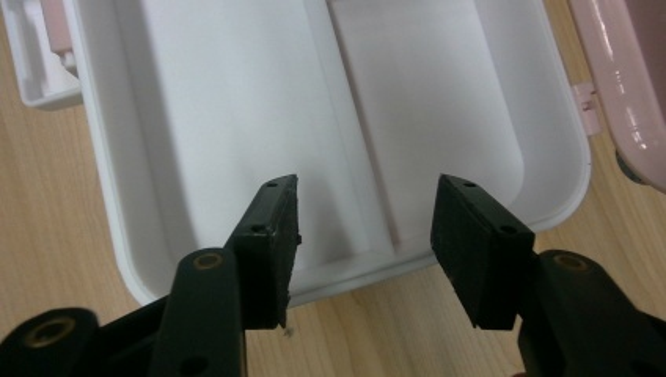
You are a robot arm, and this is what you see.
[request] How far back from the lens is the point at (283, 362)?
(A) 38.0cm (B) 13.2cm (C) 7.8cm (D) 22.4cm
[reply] D
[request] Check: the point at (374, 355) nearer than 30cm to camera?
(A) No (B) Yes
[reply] B
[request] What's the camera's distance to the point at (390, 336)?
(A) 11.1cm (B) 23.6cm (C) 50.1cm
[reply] B
